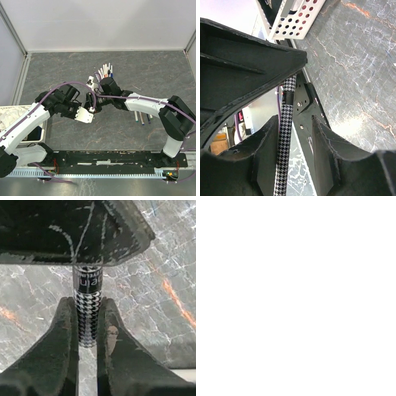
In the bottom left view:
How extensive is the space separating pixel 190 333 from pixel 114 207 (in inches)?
10.04

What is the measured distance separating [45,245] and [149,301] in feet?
0.760

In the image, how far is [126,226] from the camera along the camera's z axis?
0.299 ft

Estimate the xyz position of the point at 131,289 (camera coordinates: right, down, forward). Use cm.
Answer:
(2.8, -0.7, 31.2)

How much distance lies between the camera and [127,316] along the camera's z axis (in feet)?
1.086

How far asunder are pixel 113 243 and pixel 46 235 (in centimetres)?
1.9

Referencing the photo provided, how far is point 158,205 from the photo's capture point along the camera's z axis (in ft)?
0.849

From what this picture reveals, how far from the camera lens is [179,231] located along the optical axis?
0.874 ft

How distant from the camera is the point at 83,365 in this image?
0.084 m

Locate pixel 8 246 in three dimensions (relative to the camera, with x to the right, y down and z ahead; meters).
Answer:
(-0.021, -0.012, 0.085)

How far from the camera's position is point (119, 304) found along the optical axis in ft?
1.068

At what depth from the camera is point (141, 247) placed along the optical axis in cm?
10.0

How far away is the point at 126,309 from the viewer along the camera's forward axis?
1.073 feet

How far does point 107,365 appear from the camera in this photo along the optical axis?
84 millimetres

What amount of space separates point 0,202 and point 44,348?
0.126 feet

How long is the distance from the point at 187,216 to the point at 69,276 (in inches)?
4.55

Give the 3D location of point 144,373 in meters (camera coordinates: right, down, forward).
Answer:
(0.010, 0.015, 0.078)
